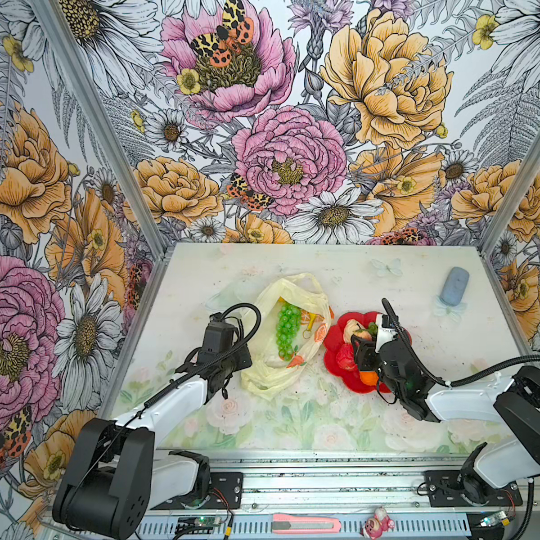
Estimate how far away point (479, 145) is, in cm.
98.8
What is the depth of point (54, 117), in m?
0.760
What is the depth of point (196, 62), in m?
0.822
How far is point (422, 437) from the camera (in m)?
0.829
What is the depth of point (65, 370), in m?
0.793
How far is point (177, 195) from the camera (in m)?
1.108
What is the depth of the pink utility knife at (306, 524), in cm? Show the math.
Real span ≈ 14.8 cm
Edges: (270, 524), (342, 524)
Apparent span = 342 - 270 = 72 px
Focal length ≈ 340 px
Depth = focal length * real span / apparent span = 340 * 14.8 / 72 = 69.9 cm
